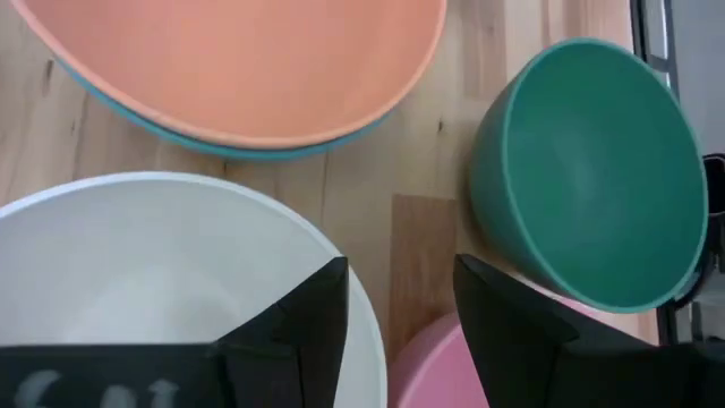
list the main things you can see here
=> orange, blue, white, green and pink bowls, black gripper fingers
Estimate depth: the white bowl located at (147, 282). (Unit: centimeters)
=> About 16.0cm
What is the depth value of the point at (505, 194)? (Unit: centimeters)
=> About 17.2cm
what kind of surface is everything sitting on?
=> it's all on a light wooden surface with visible grain and a few dark knots.
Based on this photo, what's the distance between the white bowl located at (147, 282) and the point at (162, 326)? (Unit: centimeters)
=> About 2.2cm
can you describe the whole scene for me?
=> several colorful bowls are spread over a pale wood surface, with an orange one stacked on a blue one at the top left and a green one at the right. a big white bowl fills the lower left and part of a pink one shows at the bottom. two black gripper fingers reach in from the bottom edge.
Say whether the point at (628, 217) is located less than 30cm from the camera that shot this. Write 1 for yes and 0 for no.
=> 1
